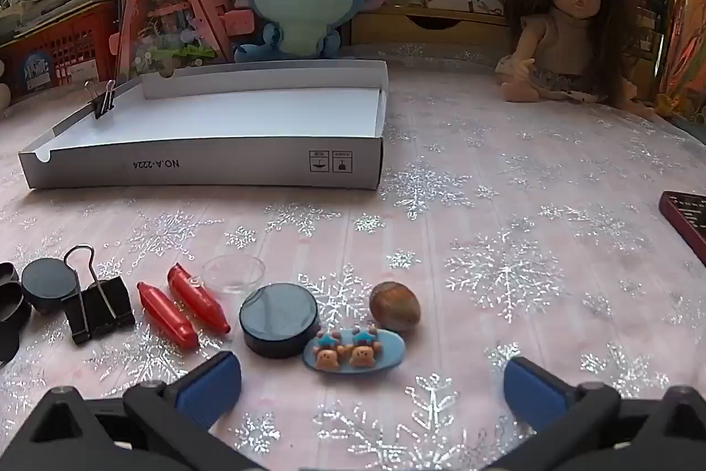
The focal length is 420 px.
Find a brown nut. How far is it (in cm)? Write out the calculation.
Pixel: (395, 306)
Edges: (369, 298), (420, 314)
Apparent size = sqrt((420 - 369)^2 + (314 - 298)^2) = 53 px
True size ≈ 2.2 cm
Distance = focal length * true size / apparent size = 420 * 2.2 / 53 = 17.4 cm
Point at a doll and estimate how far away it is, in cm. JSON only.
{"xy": [570, 18], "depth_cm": 41.9}
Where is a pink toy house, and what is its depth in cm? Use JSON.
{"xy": [169, 6], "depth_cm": 42.3}
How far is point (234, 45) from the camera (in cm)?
48.0
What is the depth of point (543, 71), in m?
0.46
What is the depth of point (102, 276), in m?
0.19
